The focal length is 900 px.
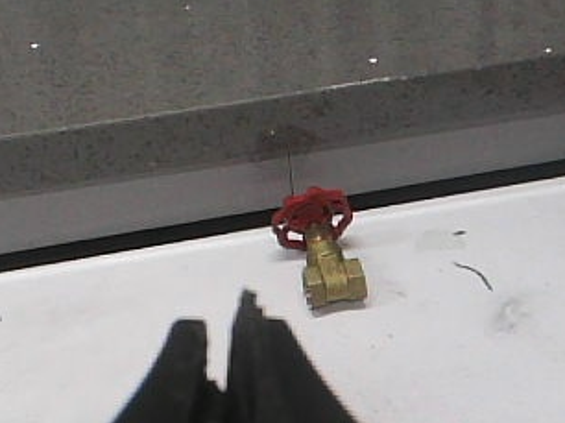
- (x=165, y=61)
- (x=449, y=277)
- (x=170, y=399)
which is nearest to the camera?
(x=170, y=399)

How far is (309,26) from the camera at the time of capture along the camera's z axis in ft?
2.19

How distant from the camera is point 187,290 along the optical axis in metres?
0.56

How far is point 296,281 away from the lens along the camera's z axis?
562 mm

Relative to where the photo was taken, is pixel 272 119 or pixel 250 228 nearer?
pixel 272 119

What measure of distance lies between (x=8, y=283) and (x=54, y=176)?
78 millimetres

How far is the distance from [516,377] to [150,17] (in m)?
0.41

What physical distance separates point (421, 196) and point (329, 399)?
545 millimetres

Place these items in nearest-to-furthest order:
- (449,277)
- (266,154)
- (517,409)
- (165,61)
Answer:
(517,409), (449,277), (266,154), (165,61)

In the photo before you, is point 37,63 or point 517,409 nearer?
point 517,409

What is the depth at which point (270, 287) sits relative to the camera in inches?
22.07

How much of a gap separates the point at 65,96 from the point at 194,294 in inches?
6.33

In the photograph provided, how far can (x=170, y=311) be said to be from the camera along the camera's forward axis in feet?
1.79

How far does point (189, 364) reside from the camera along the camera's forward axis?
10.8cm

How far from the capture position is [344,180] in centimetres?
61.6

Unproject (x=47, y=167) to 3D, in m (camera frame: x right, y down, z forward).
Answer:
(-0.149, -0.028, 0.565)

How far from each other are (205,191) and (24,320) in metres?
0.14

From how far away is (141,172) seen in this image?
1.905 ft

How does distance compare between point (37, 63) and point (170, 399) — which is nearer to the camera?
point (170, 399)

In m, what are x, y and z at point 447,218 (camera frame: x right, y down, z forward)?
(0.110, 0.005, 0.613)

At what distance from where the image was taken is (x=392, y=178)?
0.62 metres

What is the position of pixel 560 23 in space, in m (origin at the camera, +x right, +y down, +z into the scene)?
(0.192, -0.131, 0.636)

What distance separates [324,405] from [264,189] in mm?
511
